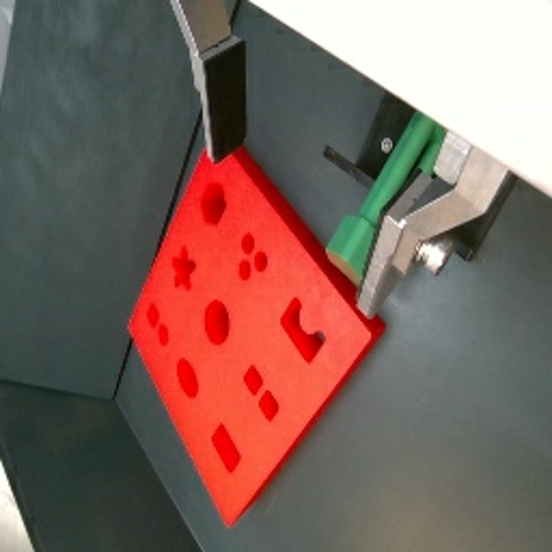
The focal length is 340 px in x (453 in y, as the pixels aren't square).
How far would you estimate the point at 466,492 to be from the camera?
28.2cm

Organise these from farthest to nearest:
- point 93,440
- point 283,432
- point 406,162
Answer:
point 93,440, point 283,432, point 406,162

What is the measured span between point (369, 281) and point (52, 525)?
1.572 feet

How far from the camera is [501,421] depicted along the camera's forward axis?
0.269 meters

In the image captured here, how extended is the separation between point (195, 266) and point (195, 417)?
133 mm

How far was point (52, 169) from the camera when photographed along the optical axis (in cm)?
41.6

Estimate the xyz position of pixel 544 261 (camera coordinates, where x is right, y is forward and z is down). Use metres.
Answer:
(0.207, 0.252, -0.009)

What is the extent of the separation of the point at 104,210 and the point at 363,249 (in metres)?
0.360

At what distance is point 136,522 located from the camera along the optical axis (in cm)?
44.7

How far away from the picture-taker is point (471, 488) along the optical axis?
0.281 meters

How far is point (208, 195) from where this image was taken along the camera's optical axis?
37.3 centimetres

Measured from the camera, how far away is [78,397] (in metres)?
0.528

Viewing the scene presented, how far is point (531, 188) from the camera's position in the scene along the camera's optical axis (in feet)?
0.838

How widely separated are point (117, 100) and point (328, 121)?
25.4cm

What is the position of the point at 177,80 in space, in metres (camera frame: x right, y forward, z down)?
(-0.111, 0.409, -0.180)

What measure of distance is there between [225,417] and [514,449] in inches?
10.18

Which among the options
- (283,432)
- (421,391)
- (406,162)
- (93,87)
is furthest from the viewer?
(93,87)

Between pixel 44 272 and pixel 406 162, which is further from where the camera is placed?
pixel 44 272

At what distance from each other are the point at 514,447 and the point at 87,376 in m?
0.544

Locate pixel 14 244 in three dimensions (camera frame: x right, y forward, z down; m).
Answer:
(-0.335, 0.438, -0.033)

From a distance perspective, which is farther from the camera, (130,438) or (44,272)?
(130,438)

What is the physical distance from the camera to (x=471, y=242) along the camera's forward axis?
0.271 meters

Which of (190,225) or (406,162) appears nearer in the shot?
(406,162)
